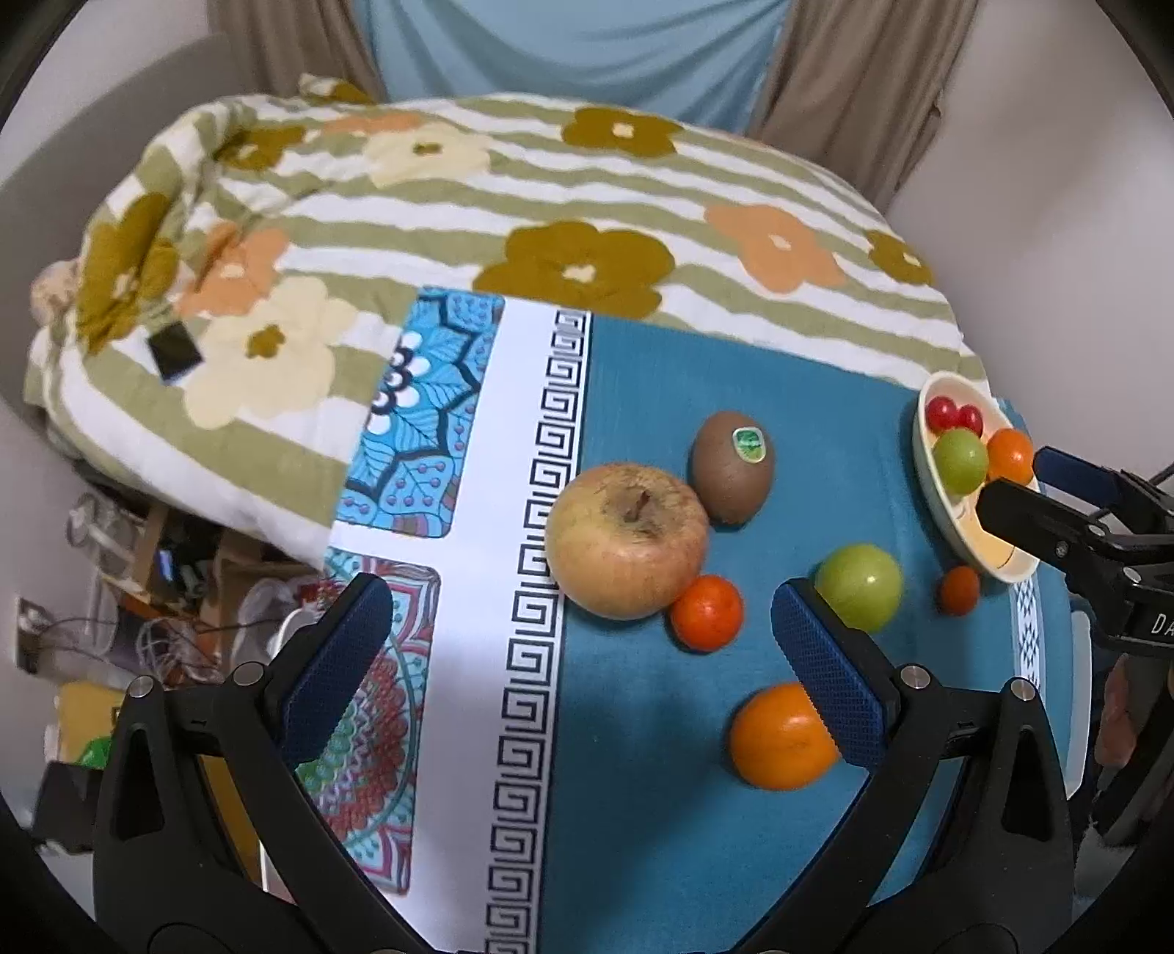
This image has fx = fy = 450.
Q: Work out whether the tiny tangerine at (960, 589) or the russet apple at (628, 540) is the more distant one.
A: the tiny tangerine
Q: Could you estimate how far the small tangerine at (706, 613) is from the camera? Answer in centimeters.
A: 19.7 centimeters
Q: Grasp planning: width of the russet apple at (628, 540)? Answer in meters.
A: 0.070 meters
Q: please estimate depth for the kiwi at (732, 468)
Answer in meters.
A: 0.233 meters
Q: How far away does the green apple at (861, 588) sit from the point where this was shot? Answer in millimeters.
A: 196 millimeters
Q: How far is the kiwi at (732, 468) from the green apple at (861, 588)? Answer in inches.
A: 3.8 inches
